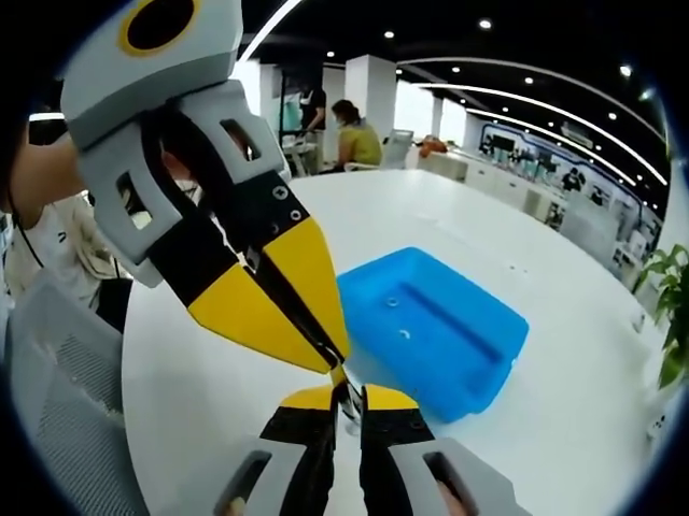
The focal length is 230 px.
How much is the distance from the spot at pixel (341, 334) to the blue container at (435, 329)?
~18.8 centimetres.
Distance from the spot at pixel (331, 92) to the spot at pixel (215, 146)?
~446.2 centimetres.
I'd like the distance from the camera to the blue container at (435, 329).
~23.0 centimetres.
How far does the camera sit from the spot at pixel (259, 91)?
~280.7 centimetres.
how far away is the spot at pixel (295, 171) from the spot at pixel (259, 91)
~248.9 centimetres.
The spot at pixel (221, 356) is how far from the camera?
~18.7 centimetres.
